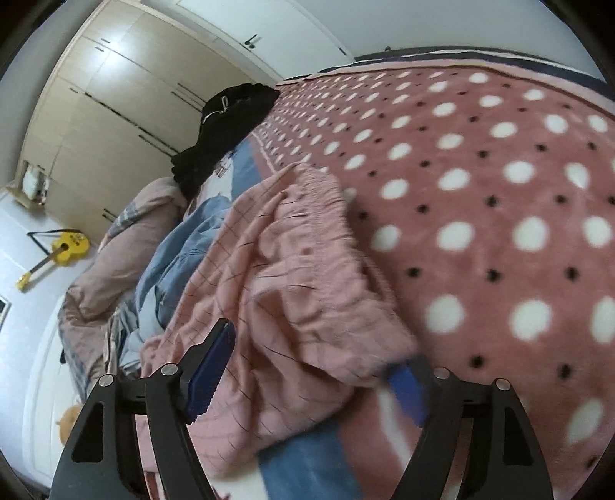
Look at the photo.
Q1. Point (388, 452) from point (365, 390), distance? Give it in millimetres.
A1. 36 mm

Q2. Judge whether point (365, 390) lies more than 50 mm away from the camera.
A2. Yep

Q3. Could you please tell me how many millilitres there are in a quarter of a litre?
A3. There are 250 millilitres in a quarter of a litre.

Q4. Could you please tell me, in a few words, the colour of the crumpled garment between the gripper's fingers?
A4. Pale pink

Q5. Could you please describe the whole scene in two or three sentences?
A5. A gripper with two dark fingers is positioned around a crumpled pink garment lying on polka-dotted bedding. Other clothes, including a blue denim-like item and a black one, lie nearby. Pale cabinets and a small yellow guitar-shaped object are visible in the background.

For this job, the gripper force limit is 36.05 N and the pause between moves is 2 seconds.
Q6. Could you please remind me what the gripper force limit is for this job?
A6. The gripper force limit is 36.05 N.

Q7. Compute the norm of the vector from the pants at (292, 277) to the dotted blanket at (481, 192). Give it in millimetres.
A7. 117 mm

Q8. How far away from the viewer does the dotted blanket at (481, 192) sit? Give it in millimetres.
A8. 101 mm

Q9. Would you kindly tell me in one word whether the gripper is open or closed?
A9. Open

